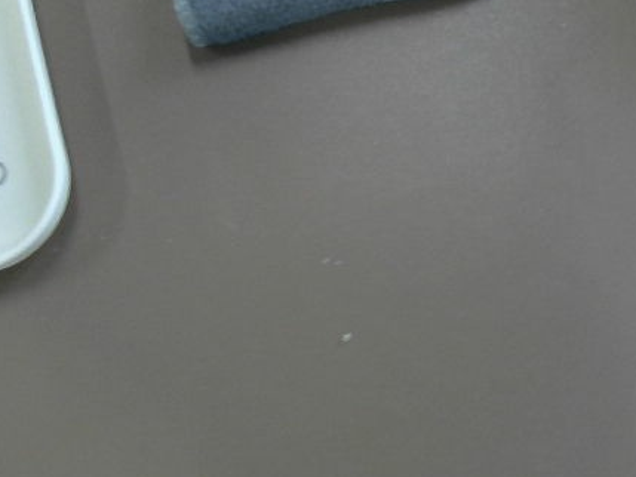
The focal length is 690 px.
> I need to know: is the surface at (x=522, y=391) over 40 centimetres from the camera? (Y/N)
N.
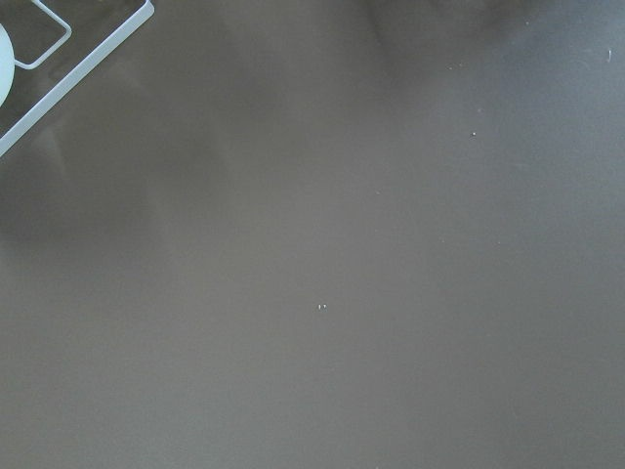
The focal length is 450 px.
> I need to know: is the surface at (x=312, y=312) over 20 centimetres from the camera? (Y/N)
Y.
